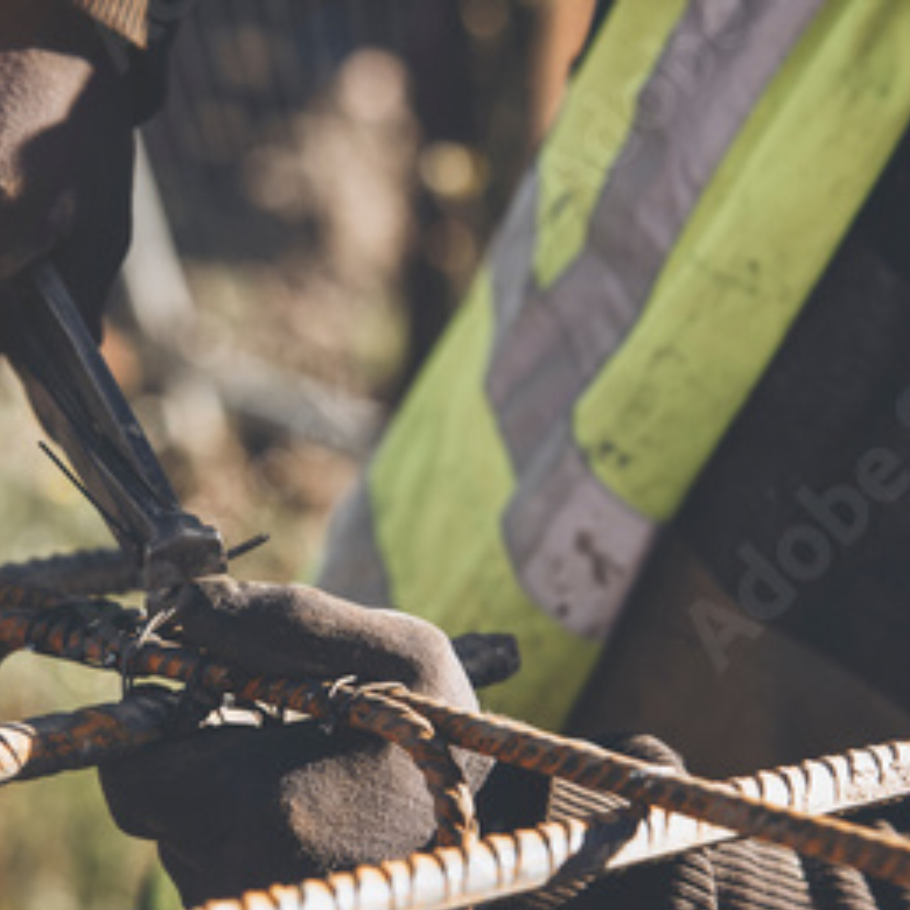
From where the picture was taken, the pair of pliers near (103,435) is about 32.6 in away.
